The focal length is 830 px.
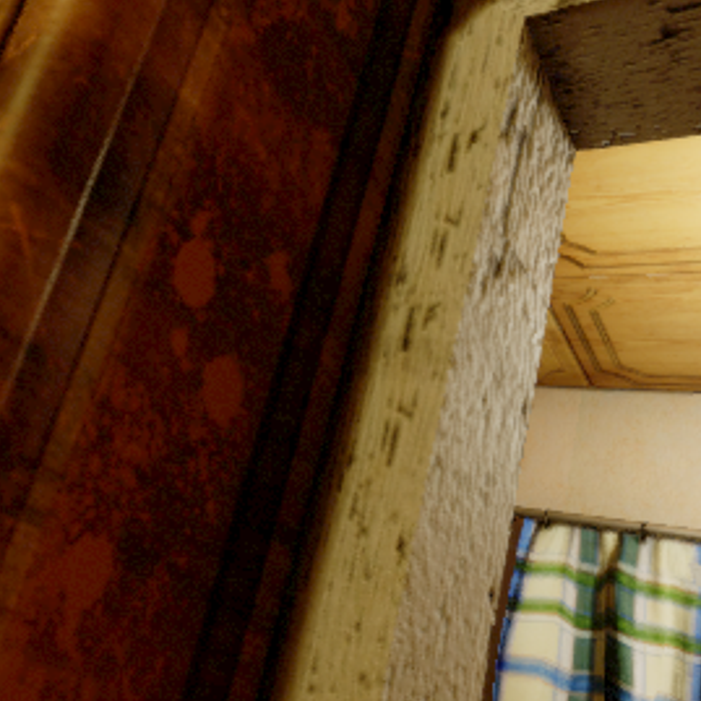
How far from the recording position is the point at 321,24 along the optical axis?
75 cm

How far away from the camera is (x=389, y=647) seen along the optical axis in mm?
669

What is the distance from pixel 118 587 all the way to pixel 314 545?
0.24 metres

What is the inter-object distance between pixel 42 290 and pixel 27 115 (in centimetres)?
10

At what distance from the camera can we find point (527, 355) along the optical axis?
95 cm

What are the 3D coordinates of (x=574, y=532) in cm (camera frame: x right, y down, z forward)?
(77, 67, 330)

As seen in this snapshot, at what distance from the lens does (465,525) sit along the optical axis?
2.63 feet

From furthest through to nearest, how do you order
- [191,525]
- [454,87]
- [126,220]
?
[454,87] > [191,525] > [126,220]

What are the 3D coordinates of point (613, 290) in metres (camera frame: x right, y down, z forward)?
(0.79, -0.19, 2.93)

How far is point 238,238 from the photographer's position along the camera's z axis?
2.10ft

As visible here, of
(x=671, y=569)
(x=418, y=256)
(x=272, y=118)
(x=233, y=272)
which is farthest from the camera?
(x=671, y=569)

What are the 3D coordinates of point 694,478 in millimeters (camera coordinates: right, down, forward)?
(1162, 454, 3316)

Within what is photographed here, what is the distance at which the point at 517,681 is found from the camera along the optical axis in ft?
10.2

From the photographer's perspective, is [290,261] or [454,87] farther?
[454,87]

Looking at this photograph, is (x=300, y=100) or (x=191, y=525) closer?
(x=191, y=525)

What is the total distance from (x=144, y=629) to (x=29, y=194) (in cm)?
30

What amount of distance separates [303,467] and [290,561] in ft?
0.26

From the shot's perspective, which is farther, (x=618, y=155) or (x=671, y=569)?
(x=671, y=569)

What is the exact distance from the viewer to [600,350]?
3.31m

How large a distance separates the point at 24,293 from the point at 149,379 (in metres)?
0.12

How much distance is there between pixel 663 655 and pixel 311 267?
2657mm

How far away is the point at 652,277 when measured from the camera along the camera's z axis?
2.82m

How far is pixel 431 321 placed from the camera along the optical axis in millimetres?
796
